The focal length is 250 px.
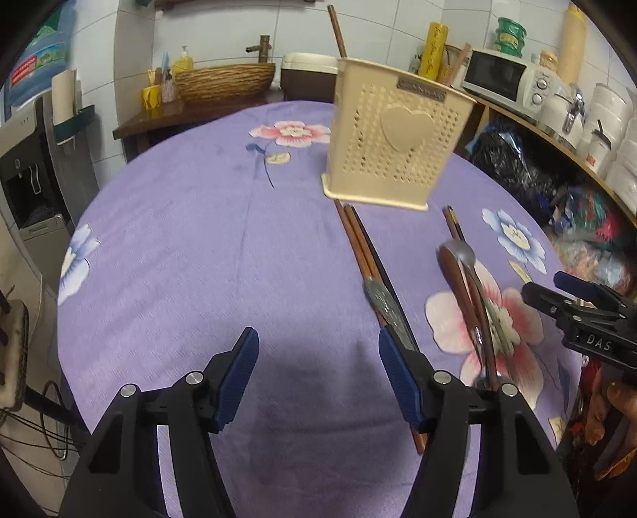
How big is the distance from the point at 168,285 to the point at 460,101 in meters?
0.309

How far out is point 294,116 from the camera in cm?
48.0

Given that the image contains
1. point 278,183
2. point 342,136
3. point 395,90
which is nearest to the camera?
point 395,90

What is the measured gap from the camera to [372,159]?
0.230 metres

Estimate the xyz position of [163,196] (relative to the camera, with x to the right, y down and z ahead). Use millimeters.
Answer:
(-180, -83, 234)

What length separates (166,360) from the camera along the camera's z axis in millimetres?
124

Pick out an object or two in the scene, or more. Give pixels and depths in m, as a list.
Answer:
- holder (394, 132): 0.203 m

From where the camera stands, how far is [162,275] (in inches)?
6.50

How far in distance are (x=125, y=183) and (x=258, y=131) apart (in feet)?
0.840

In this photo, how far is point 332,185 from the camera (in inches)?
10.12

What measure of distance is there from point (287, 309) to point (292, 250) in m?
0.058

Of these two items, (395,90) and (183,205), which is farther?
(183,205)

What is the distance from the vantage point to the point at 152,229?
197 mm

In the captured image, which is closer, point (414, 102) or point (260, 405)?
point (260, 405)

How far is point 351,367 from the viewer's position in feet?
0.468

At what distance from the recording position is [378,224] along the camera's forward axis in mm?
245

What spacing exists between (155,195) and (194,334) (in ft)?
0.643

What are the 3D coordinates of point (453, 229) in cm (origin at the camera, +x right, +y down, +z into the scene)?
(15.9, -4.5, 25.7)
